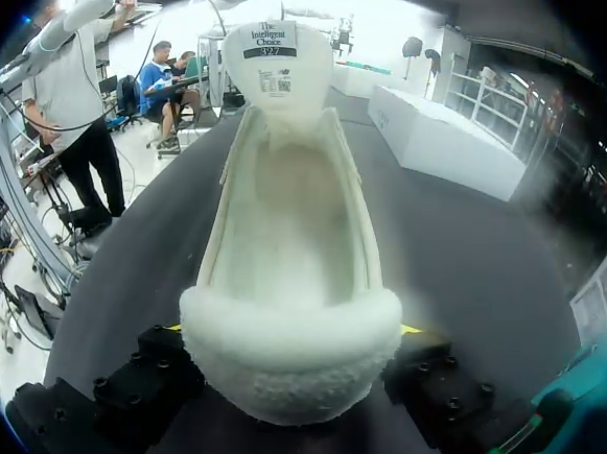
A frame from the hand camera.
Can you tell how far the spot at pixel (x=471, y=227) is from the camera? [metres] approximately 0.240 m
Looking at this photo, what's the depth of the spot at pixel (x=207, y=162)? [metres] approximately 0.291 m
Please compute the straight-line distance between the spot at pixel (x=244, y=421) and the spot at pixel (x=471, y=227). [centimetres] approximately 32.7 cm
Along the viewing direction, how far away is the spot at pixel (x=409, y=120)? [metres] approximately 0.300 m
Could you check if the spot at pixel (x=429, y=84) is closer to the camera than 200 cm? no
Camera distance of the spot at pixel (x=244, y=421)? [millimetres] approximately 88 mm
